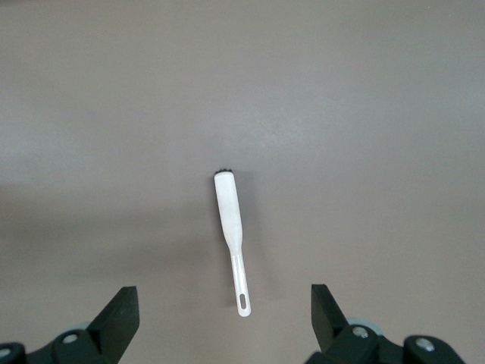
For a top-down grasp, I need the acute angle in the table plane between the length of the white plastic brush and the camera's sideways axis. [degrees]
81

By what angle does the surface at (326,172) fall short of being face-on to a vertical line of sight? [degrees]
0

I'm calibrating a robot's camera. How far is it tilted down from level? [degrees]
85

